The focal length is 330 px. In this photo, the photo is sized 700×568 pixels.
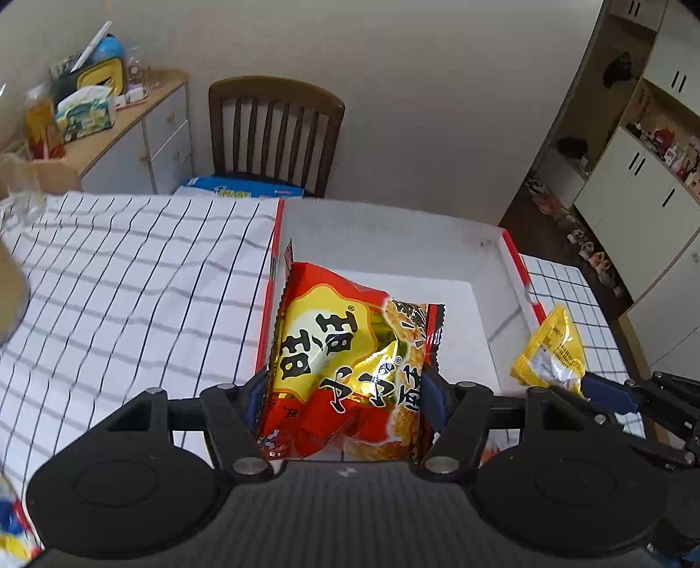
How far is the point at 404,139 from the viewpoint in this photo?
102.8cm

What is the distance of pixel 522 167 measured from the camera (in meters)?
1.088

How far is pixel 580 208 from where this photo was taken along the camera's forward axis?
2.011 meters

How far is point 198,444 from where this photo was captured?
26.1 cm

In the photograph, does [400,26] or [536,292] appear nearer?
[536,292]

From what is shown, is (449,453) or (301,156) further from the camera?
(301,156)

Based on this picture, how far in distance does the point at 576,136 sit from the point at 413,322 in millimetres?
3190

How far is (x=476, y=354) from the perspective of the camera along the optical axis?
382 mm

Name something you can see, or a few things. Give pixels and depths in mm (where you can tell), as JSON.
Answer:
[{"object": "colourful packet", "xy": [13, 524]}, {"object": "red packet", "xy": [350, 363], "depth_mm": 125}]

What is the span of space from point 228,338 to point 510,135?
115.4 centimetres

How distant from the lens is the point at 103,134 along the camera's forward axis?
1.722 ft

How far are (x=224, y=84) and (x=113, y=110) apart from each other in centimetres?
38.1

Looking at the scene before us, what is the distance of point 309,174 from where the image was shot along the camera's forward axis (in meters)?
1.044

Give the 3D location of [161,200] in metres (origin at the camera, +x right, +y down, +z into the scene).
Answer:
(-0.292, -0.143, 0.445)

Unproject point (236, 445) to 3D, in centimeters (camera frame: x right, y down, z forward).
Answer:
(-2.5, 3.6, 6.6)

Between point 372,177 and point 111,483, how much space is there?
1.207 meters

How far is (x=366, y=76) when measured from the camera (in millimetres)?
851

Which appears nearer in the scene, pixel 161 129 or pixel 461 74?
pixel 161 129
